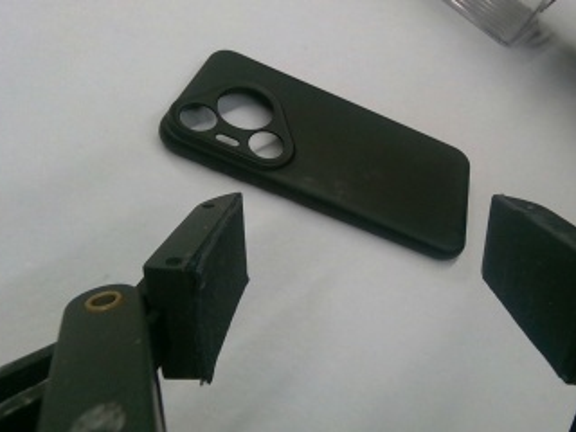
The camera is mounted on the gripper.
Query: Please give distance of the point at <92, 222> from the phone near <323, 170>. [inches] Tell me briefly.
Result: They're about 4.2in apart.
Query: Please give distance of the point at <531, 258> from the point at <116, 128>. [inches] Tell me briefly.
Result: They're about 7.3in apart.
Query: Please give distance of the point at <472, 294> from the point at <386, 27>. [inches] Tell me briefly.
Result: They're about 8.4in apart.
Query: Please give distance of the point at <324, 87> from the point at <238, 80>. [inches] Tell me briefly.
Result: They're about 2.3in apart.
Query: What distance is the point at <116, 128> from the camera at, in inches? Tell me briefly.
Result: 7.8in, roughly.
